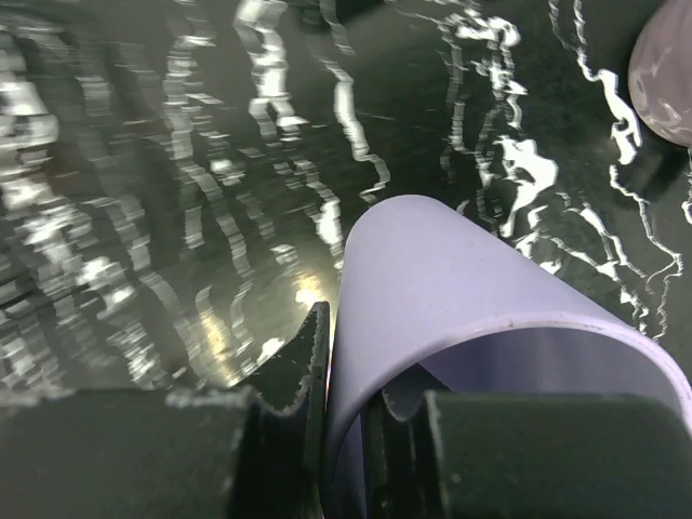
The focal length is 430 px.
straight-line distance the spot at pixel x=657, y=300 to the spot at pixel x=463, y=273 (m): 0.212
the spot at pixel x=463, y=273 depth estimate (m): 0.098
distance camera to the spot at pixel x=657, y=300 (m): 0.244
range to the spot at pixel x=273, y=308 (m): 0.297
the spot at pixel x=383, y=145 depth (m): 0.259
estimated depth of the spot at pixel x=486, y=31 (m): 0.235
distance between the spot at pixel x=456, y=95 and the spot at pixel x=235, y=313 (m): 0.205
the spot at pixel x=456, y=95 depth (from camera) (m): 0.245
